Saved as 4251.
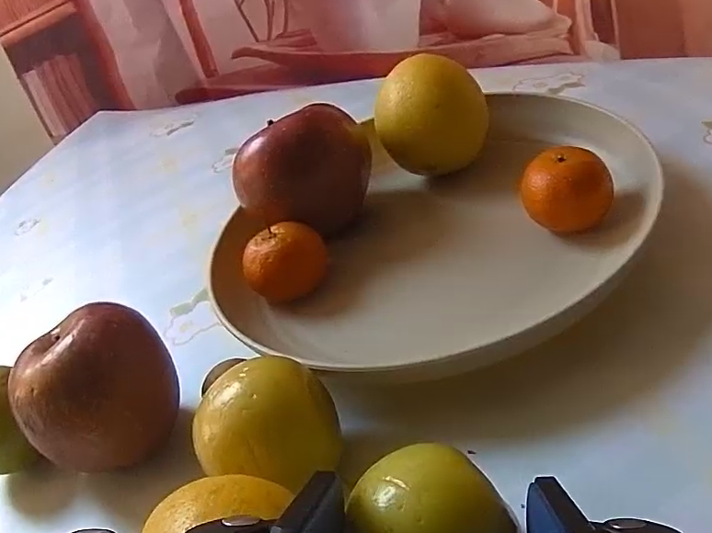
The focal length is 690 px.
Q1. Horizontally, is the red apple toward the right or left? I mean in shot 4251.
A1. Left.

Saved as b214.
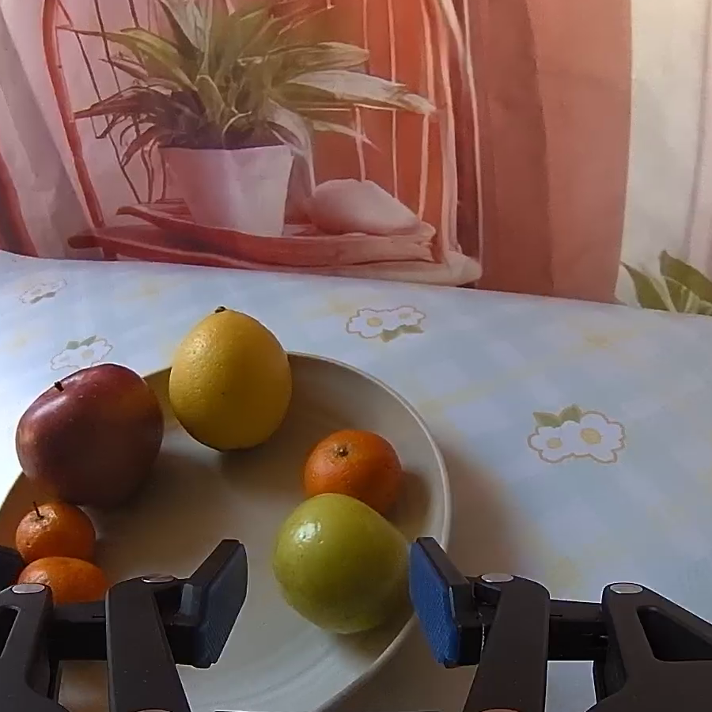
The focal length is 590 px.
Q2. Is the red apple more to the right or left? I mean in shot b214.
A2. Left.

